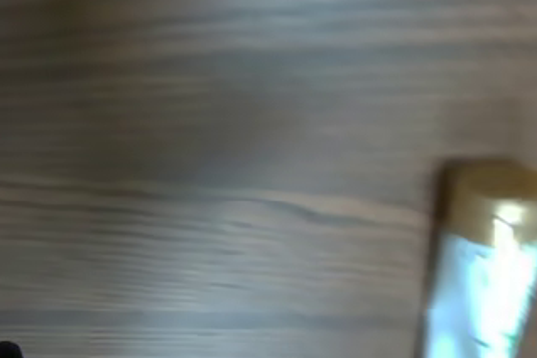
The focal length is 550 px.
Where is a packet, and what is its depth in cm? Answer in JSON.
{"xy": [492, 249], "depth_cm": 26.0}
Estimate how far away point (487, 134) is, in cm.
28.8
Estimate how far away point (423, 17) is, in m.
0.261
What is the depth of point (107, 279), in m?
0.279
